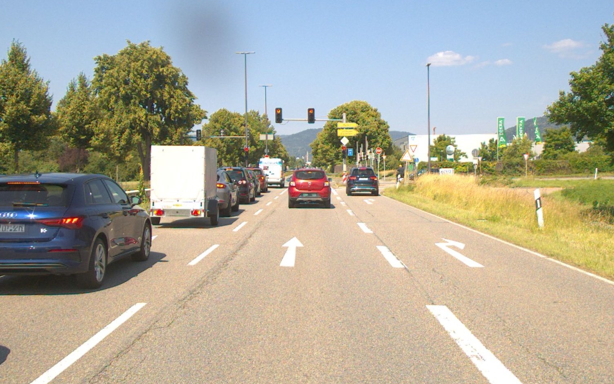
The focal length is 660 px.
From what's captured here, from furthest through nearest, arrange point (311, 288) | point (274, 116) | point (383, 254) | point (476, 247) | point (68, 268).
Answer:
1. point (274, 116)
2. point (476, 247)
3. point (383, 254)
4. point (311, 288)
5. point (68, 268)

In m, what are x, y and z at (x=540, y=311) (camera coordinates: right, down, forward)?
(2.54, 1.24, 7.18)

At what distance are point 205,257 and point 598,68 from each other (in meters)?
21.1

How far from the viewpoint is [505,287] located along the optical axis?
8.74 meters

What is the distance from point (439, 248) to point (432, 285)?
4.16 meters

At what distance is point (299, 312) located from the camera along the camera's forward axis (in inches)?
283

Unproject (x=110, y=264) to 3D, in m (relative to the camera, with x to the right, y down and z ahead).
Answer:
(-2.92, 1.02, 9.94)

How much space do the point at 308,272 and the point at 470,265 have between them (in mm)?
2737

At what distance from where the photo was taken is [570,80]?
26002 millimetres

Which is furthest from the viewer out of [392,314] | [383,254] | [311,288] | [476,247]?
[476,247]

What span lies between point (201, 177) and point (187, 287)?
8.71 meters

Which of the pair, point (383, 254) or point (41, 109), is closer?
point (383, 254)

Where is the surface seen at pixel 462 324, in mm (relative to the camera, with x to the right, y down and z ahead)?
(1566, 1265, 6627)

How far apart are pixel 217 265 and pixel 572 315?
5699 mm

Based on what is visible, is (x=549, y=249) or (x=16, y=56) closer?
(x=549, y=249)

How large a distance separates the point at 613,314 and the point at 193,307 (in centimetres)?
458

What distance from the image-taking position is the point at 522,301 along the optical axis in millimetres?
7748

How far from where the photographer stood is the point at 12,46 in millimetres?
48363

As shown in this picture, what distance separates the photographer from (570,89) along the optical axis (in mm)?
25861

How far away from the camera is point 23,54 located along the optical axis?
48.6m

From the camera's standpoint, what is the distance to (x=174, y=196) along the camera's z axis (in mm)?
17226

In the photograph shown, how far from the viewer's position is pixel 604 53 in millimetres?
25606

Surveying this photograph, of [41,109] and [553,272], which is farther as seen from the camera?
[41,109]
